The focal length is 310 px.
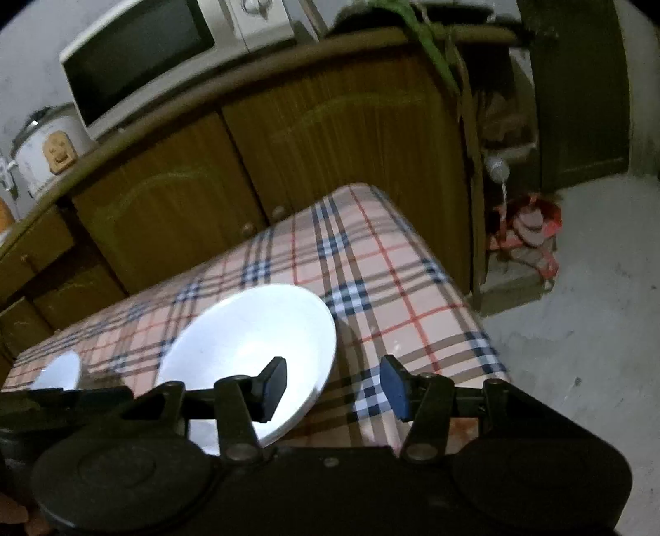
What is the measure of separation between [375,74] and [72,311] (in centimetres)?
84.6

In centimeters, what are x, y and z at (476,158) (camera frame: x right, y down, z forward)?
(26.4, -23.8, 47.9)

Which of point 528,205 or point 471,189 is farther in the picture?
point 528,205

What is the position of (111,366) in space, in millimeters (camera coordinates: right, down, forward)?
(-276, 96, 306)

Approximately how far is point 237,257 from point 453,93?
0.42 meters

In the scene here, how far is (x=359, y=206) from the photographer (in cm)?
39.4

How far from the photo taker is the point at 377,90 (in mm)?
386

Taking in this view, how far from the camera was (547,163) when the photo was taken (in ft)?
3.16

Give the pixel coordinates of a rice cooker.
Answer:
[45, 149]

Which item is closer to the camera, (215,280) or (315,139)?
(215,280)

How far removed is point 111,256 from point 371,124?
0.55m

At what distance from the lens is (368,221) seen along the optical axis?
358 millimetres

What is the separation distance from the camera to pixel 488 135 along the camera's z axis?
0.55 meters

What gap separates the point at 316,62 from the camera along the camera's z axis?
0.35 metres

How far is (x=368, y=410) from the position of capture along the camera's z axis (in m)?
0.19

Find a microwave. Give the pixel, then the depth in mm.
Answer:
(157,53), 354 mm

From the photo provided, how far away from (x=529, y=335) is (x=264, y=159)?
71.1 centimetres

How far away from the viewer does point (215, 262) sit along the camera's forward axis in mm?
411

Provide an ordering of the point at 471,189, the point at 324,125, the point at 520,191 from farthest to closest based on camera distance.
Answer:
the point at 520,191
the point at 471,189
the point at 324,125
